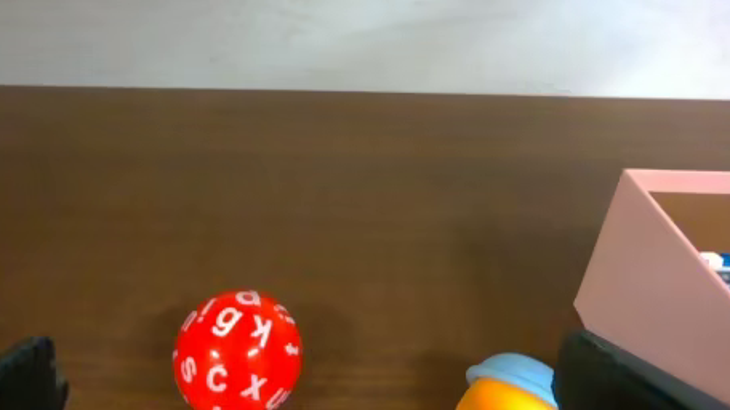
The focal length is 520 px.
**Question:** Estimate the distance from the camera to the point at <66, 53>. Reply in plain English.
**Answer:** I'd estimate 58.6 cm.

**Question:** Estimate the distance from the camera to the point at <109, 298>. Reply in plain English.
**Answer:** I'd estimate 32.8 cm.

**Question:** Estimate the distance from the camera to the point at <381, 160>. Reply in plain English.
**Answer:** I'd estimate 48.6 cm.

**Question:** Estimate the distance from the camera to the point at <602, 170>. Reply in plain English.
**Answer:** I'd estimate 48.8 cm.

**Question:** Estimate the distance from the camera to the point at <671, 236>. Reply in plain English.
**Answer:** I'd estimate 25.3 cm.

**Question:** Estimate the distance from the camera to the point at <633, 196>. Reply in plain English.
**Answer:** I'd estimate 28.7 cm.

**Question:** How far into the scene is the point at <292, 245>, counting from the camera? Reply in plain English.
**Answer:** Close to 38.2 cm.

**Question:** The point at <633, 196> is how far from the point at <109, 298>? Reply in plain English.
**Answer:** Roughly 31.7 cm in a straight line.

